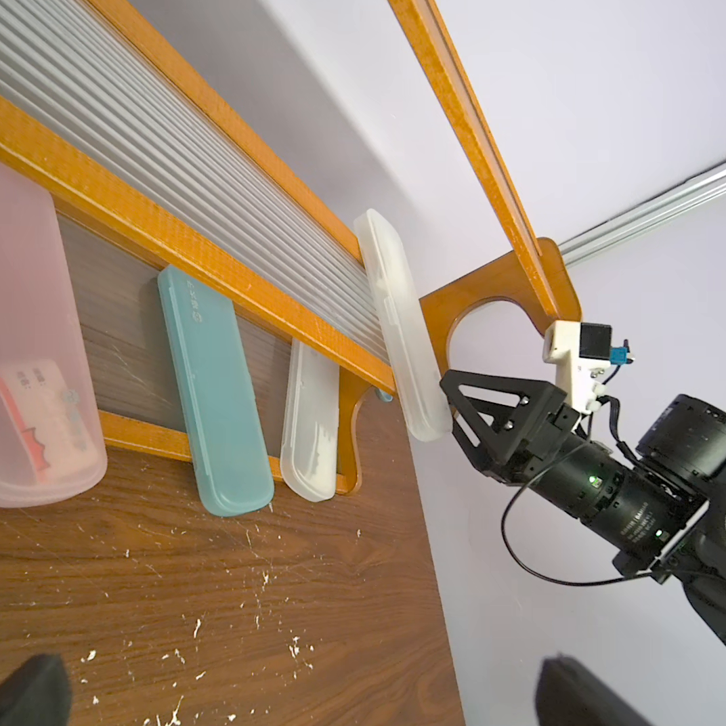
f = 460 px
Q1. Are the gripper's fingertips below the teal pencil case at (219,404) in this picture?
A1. yes

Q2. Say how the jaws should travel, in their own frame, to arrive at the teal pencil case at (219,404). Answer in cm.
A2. left by 8.5 cm, down by 9.0 cm, forward by 29.2 cm

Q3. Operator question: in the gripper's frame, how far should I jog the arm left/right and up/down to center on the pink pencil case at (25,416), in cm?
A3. left by 16.7 cm, down by 3.5 cm

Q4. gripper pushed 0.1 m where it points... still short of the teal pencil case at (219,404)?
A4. yes

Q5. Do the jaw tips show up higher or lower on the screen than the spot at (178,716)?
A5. higher

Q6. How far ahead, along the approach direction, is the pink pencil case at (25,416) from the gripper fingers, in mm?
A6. 170 mm

